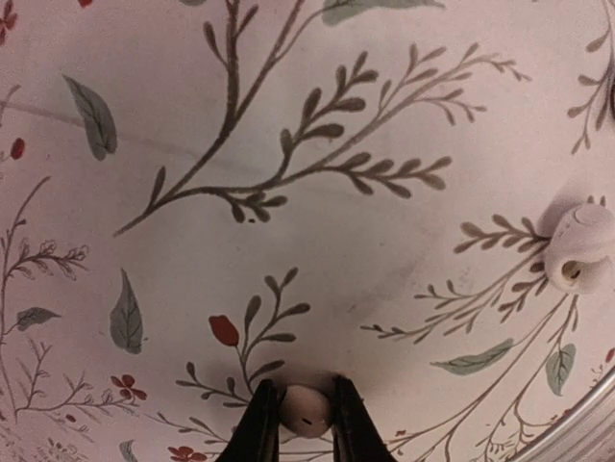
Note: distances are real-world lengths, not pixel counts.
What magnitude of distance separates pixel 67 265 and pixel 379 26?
108 mm

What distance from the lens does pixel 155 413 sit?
0.342 ft

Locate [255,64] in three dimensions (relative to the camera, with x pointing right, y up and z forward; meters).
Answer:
(-0.011, 0.035, 0.064)

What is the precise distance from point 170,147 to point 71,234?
1.71 inches

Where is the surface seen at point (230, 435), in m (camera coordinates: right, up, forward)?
(-0.028, -0.079, 0.106)

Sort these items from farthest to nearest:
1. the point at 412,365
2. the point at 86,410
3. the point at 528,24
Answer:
the point at 86,410, the point at 412,365, the point at 528,24

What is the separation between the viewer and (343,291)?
0.08 metres

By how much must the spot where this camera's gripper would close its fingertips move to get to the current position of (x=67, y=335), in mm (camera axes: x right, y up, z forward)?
(-87, 12, 0)

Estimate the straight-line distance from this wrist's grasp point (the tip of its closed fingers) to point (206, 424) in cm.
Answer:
4.5

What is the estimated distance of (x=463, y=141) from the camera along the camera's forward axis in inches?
2.66

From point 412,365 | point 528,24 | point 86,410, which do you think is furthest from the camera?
point 86,410

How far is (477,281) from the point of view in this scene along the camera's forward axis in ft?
0.26

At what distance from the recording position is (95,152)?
7.2cm

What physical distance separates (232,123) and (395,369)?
8.1 centimetres

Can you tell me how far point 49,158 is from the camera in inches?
2.85

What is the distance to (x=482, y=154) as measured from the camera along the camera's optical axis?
0.224 feet

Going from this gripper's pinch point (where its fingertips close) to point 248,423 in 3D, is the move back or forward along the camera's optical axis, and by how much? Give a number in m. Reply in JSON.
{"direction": "back", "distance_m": 0.025}

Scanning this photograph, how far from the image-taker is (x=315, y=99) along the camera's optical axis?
6.6 centimetres

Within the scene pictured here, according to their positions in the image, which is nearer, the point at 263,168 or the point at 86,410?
the point at 263,168

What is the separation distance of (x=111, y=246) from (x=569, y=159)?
5.00 inches

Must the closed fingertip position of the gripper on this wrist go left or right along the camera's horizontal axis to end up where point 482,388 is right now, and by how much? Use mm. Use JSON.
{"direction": "right", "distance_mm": 62}

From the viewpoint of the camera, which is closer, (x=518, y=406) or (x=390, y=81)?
(x=390, y=81)

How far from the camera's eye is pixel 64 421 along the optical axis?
0.12 m

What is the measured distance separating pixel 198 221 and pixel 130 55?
45mm

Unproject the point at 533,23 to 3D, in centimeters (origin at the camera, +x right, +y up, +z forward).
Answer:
(5.6, 5.0, 5.6)

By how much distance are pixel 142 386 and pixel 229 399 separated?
3.3 cm

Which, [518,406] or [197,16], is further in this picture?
[518,406]
